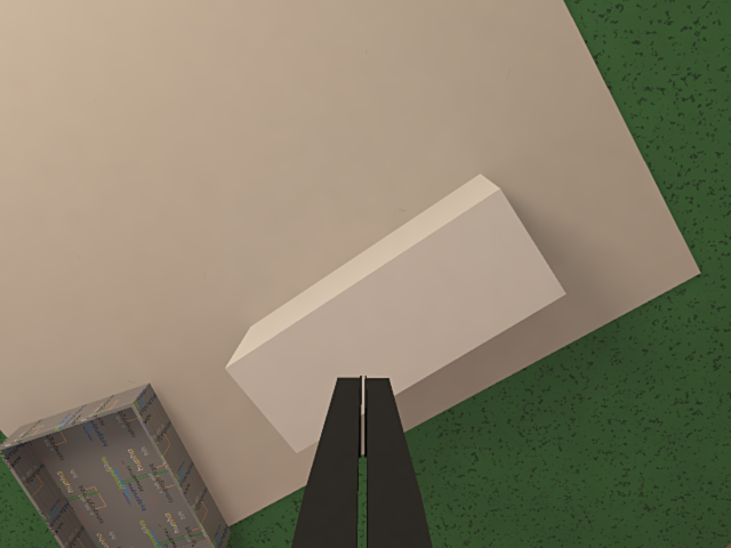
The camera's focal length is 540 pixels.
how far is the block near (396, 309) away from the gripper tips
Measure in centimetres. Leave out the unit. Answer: 9
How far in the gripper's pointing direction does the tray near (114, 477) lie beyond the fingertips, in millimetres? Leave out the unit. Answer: 143
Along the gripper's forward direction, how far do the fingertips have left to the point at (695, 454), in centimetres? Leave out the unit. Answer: 13
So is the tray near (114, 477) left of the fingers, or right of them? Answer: left
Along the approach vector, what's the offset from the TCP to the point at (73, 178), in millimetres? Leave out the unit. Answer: 150
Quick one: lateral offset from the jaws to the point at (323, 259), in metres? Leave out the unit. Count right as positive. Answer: -0.02
